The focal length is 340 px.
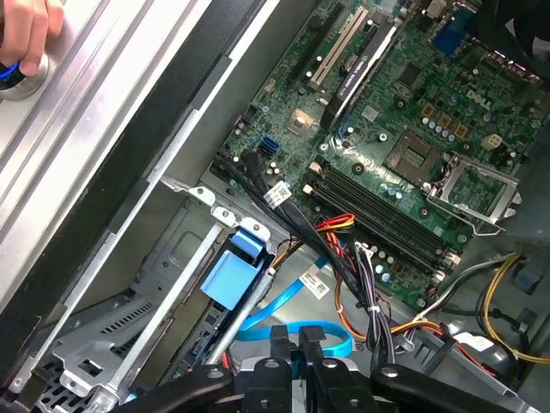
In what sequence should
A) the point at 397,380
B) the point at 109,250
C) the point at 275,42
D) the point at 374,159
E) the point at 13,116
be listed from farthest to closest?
the point at 13,116 > the point at 374,159 > the point at 275,42 > the point at 109,250 > the point at 397,380

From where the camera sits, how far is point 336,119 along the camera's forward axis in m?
0.267

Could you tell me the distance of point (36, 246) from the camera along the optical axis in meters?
0.347

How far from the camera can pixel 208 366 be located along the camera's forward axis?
0.355 feet

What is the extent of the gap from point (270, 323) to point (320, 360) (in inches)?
9.01

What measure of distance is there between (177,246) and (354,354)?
0.203 meters

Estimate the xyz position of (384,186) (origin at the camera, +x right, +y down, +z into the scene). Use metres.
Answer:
(0.106, -0.023, 0.324)

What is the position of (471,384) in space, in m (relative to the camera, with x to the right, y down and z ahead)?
(0.127, 0.111, 0.216)

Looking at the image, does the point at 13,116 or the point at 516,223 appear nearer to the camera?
the point at 516,223

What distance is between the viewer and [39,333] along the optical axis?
0.561ft

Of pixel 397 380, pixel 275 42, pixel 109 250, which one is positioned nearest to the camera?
pixel 397 380

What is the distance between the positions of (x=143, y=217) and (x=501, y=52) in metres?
0.322

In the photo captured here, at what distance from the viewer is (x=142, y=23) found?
0.352m

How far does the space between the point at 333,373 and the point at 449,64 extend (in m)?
0.329

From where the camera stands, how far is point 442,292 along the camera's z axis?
32.3 centimetres

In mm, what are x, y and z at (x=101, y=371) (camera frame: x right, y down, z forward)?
(-99, 94, 196)

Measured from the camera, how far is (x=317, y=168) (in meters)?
0.307

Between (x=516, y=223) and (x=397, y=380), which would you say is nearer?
(x=397, y=380)

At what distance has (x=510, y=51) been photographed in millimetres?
278

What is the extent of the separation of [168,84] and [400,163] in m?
0.231

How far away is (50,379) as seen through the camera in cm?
17.4

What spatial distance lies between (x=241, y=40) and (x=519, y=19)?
22.2 centimetres
